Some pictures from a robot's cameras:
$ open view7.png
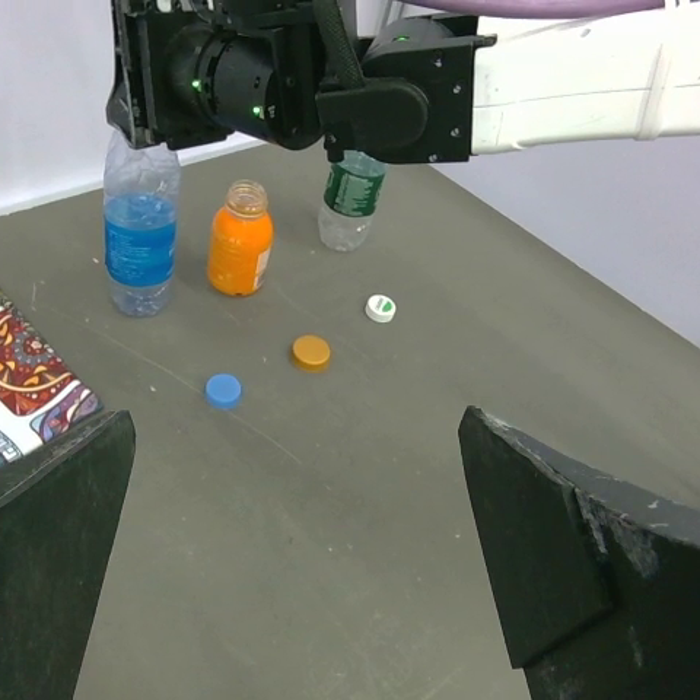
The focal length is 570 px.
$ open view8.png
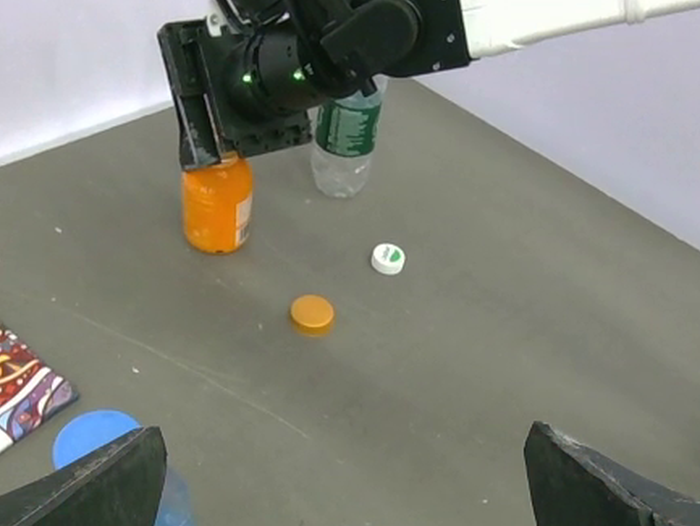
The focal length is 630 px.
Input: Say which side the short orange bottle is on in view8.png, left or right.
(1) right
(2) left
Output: (2)
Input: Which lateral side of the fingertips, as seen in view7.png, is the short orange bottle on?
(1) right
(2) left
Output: (2)
